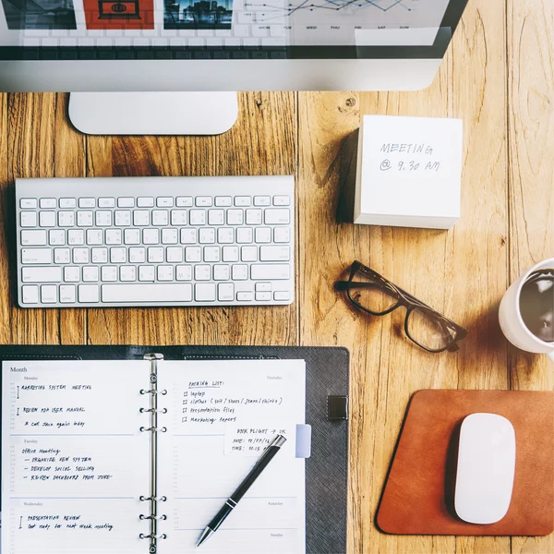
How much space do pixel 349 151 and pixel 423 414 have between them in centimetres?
37

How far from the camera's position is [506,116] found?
735 mm

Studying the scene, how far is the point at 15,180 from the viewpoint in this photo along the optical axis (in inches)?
28.3

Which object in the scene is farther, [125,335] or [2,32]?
[125,335]

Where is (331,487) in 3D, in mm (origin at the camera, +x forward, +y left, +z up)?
(709, -74, -285)

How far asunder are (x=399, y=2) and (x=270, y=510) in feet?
2.11

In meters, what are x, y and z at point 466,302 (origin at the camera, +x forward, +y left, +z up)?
(0.73, -0.26, -0.04)

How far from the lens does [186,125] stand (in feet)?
2.33

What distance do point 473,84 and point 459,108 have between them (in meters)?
0.04

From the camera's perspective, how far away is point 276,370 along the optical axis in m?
0.71

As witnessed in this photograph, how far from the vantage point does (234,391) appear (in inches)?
27.9

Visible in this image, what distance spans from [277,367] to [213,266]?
0.16m

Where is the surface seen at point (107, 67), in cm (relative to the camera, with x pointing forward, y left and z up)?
(62, 20, 25)

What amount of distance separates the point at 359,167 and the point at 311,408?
12.9 inches

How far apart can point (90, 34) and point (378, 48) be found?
0.33 meters

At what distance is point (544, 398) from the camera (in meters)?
0.72

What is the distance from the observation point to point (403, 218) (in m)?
0.68

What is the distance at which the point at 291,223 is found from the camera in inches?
27.1

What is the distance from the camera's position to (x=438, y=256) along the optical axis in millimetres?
727

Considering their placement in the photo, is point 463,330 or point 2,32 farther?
point 463,330
